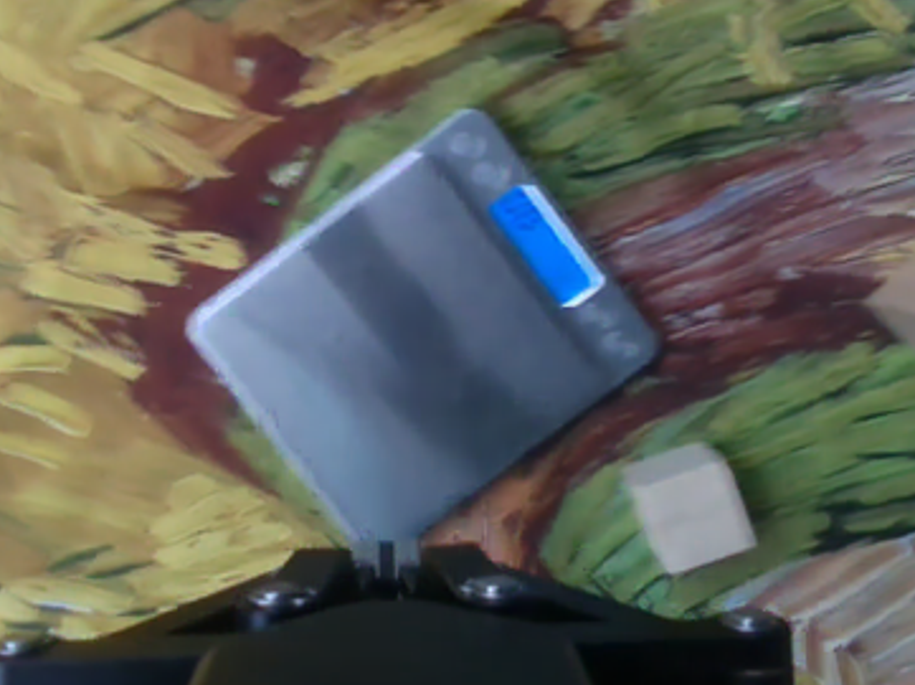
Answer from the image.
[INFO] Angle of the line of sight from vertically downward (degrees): 7
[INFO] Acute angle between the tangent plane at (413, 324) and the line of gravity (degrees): 89
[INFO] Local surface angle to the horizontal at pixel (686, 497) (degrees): 14
